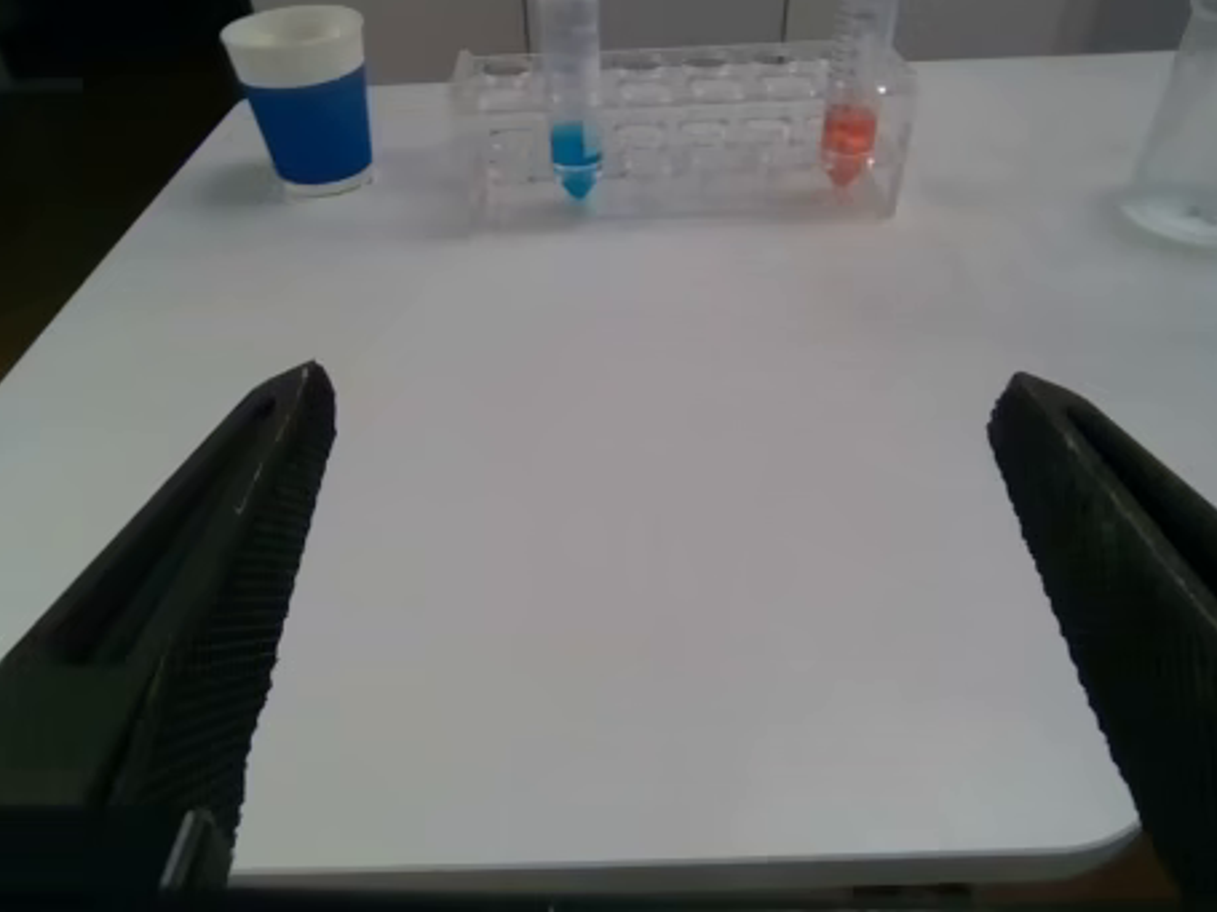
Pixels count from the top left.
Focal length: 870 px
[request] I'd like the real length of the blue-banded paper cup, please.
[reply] 0.105 meters
